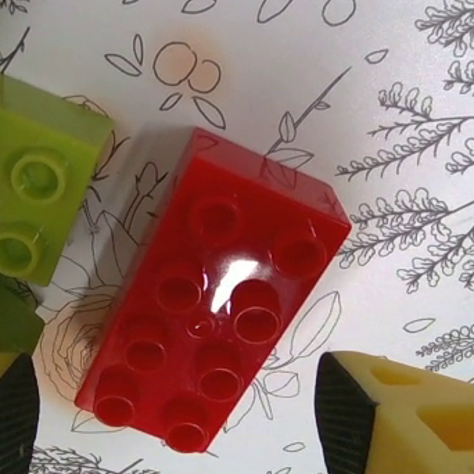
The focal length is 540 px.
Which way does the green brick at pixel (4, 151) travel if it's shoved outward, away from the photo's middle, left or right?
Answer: Left.
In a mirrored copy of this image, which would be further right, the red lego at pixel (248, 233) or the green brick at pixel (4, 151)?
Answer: The green brick.
